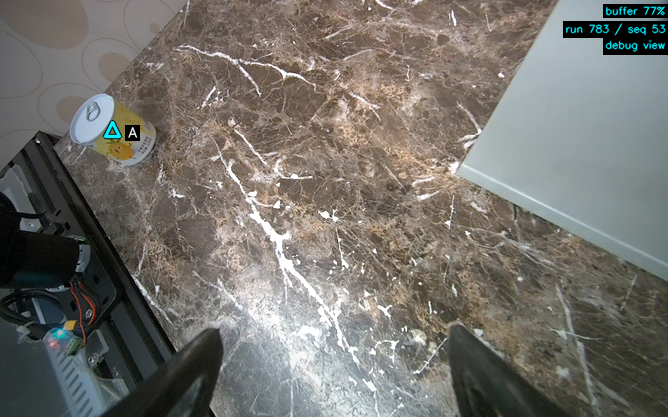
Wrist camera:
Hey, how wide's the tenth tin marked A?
7.1 centimetres

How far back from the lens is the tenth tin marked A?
31.7 centimetres

